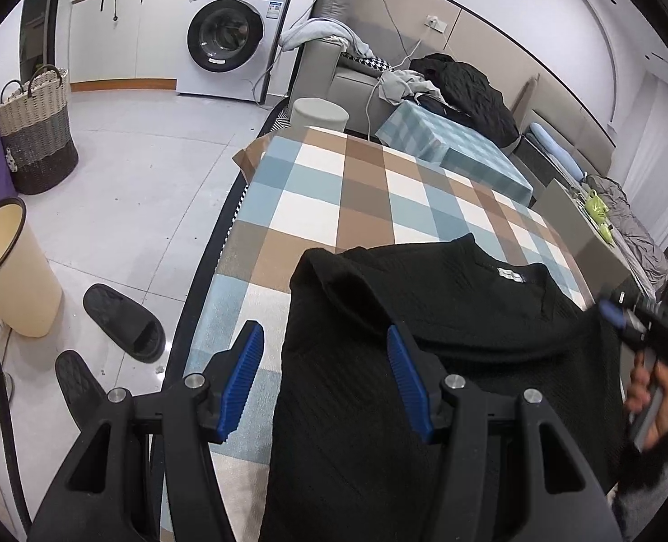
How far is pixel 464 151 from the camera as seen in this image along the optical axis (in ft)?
3.453

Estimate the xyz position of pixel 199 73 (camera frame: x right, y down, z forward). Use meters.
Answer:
(-1.016, -1.495, 1.535)

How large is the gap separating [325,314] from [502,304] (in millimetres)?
245

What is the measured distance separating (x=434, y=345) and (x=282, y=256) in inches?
6.58

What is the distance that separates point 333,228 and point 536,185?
263.6 cm

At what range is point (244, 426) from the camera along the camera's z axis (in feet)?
0.545

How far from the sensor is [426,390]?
0.073 metres

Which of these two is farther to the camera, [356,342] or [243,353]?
[356,342]

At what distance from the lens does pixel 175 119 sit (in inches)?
54.57

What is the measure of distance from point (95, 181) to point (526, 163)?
3.362 m

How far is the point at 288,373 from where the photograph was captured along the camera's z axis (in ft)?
0.624

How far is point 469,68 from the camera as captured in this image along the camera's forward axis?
1.545 m

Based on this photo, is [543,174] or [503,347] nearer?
[503,347]

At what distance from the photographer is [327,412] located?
0.176 m

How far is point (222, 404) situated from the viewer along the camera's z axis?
0.068 metres

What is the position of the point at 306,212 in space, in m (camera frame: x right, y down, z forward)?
(-0.032, -0.067, 0.315)

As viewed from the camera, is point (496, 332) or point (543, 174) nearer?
point (496, 332)

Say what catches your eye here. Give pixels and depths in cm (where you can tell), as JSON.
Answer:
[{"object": "washing machine", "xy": [229, 35], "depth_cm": 134.7}, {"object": "woven basket", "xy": [35, 130]}, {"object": "low checked table", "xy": [450, 148], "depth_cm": 99.3}, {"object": "cream bin", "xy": [12, 270]}]
